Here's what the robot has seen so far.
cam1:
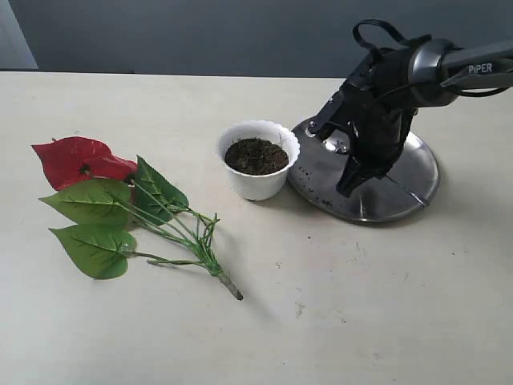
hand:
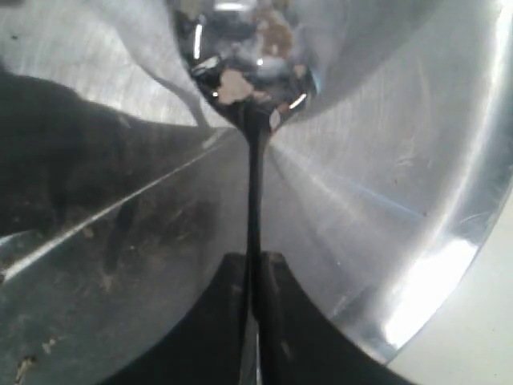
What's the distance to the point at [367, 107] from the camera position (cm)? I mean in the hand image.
15.0
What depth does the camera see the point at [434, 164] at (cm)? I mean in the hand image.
17.2
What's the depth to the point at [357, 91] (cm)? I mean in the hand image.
14.5
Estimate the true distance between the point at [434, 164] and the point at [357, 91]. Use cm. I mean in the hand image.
5.5
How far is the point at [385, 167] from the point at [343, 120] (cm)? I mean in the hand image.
3.2
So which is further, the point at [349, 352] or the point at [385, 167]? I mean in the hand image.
point at [385, 167]
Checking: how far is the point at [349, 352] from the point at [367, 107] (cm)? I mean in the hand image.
10.3
